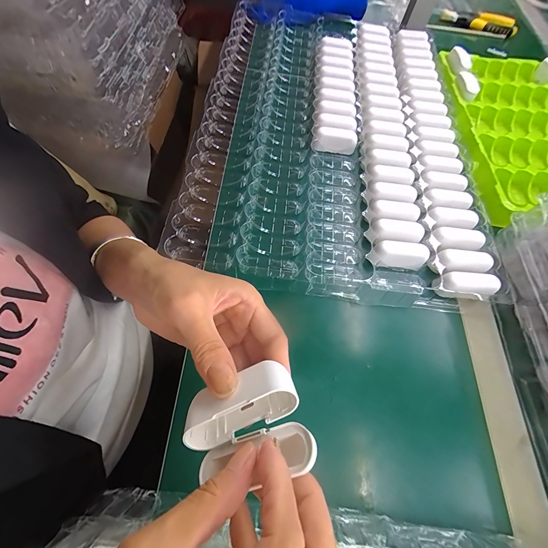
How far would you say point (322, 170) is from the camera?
1.259ft

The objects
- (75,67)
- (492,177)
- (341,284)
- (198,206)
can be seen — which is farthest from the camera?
(75,67)

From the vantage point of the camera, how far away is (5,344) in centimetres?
18.6

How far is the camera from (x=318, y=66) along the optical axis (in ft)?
1.51

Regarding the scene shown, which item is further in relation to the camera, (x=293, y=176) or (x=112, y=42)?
(x=112, y=42)

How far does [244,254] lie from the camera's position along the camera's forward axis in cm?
31.4

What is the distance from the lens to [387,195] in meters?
0.34

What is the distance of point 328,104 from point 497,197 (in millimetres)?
270

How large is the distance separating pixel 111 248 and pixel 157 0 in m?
1.01

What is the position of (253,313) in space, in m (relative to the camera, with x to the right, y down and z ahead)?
(-0.015, 0.028, 0.193)

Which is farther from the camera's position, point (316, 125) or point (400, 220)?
point (316, 125)

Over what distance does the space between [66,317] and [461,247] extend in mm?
416

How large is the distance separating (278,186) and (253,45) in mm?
336

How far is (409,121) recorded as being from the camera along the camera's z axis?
40.4 centimetres

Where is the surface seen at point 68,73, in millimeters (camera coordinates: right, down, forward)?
(-451, -441, 595)

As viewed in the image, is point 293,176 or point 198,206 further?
point 293,176

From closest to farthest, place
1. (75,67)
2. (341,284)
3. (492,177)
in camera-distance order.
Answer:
(341,284) → (492,177) → (75,67)

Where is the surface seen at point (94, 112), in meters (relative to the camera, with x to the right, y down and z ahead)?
(-0.483, -0.435, 0.728)

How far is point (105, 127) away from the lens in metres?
0.76

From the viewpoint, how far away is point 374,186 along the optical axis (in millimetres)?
346

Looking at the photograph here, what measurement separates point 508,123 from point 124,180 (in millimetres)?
1062

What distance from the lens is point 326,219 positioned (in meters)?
0.35

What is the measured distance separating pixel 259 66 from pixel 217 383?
0.54 metres
